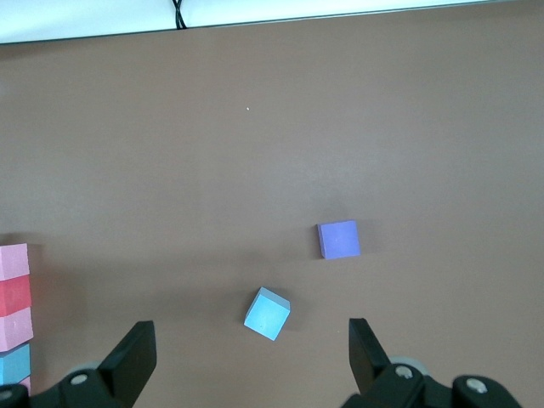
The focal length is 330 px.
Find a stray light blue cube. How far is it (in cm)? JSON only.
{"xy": [269, 312], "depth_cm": 55.9}
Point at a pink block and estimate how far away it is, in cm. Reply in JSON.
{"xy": [14, 255], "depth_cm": 59.7}
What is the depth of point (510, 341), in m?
0.608
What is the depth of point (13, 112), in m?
0.628
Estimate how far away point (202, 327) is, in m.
0.618
